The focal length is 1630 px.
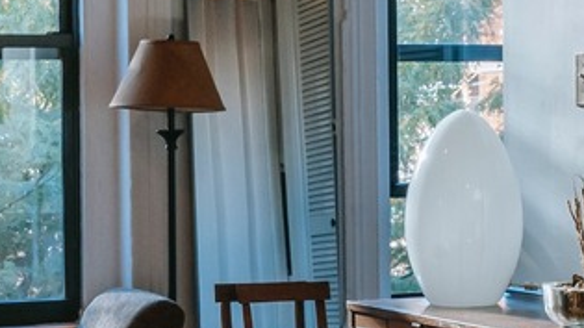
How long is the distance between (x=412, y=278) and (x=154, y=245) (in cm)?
119

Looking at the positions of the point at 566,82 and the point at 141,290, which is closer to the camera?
the point at 566,82

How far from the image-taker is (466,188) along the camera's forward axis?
4.14 metres

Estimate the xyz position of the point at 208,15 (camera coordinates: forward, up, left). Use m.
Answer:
(6.63, 0.60, 0.34)

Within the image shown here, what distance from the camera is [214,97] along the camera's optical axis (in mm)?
6178

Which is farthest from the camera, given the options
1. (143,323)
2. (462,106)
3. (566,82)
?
(462,106)

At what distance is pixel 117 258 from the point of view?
668 centimetres

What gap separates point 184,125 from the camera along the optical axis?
6.60m

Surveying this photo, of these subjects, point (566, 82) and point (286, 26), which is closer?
point (566, 82)

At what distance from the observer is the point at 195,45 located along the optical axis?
6253 millimetres

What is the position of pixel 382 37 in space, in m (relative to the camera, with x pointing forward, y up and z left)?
(6.88, 0.53, -0.38)

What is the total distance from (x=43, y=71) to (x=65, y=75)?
0.30 feet

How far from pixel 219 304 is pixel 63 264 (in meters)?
0.69

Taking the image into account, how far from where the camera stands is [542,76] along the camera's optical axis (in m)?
4.41

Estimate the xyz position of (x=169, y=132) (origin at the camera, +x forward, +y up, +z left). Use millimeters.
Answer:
(6321, 122, 474)

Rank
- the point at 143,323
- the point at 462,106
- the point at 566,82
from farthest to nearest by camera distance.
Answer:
the point at 462,106, the point at 143,323, the point at 566,82

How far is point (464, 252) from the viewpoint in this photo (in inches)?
163

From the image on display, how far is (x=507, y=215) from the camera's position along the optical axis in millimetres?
4153

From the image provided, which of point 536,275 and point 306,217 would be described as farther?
point 306,217

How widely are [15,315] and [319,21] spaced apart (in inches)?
67.9

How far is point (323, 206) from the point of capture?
6.74 m

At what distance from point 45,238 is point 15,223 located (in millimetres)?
136

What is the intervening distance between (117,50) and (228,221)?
0.83 metres
